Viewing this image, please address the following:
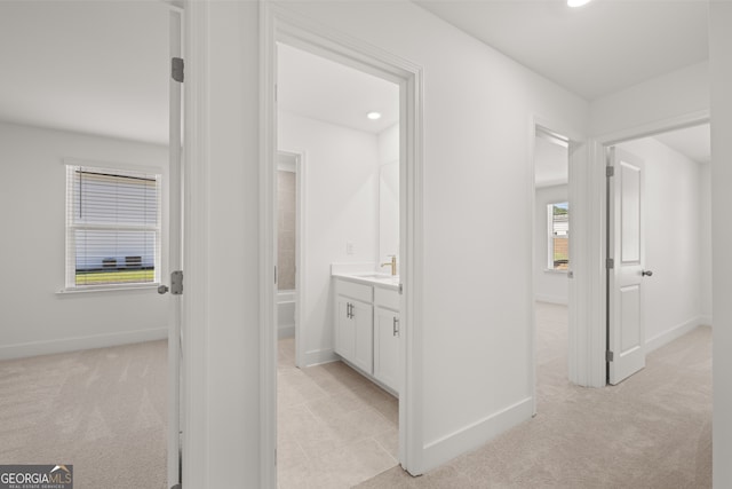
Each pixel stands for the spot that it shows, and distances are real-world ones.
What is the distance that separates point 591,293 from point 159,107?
3.33m

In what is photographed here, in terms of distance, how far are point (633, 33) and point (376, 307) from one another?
2509mm

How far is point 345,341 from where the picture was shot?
3.22 meters

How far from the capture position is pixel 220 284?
129cm

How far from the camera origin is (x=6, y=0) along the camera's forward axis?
69.3 inches

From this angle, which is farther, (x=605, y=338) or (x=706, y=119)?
(x=605, y=338)

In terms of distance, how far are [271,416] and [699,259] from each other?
6600 millimetres

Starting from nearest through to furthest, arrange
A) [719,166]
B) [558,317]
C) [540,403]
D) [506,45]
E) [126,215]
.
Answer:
[719,166]
[126,215]
[506,45]
[540,403]
[558,317]

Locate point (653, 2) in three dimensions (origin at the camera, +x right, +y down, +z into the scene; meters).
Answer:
(1.56, -1.31, 1.82)

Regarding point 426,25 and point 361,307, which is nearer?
point 426,25

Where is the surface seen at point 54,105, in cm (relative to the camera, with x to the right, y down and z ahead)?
(-178, -79, 191)

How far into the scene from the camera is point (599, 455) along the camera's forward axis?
1.94 m

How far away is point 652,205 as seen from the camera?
3961 mm

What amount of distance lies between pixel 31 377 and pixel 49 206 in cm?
95

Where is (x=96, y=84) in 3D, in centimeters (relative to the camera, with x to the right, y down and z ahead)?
(-145, -86, 180)

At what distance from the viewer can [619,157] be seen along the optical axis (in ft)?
9.78

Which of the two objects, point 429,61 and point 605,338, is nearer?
point 429,61

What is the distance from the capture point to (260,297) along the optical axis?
1354 millimetres

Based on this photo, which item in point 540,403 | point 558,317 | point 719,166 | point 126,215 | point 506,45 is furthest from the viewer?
point 558,317

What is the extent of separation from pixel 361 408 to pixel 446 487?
905 millimetres

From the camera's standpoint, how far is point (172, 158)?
1.30 metres

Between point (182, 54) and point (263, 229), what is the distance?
73cm

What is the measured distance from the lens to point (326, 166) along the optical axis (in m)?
3.47
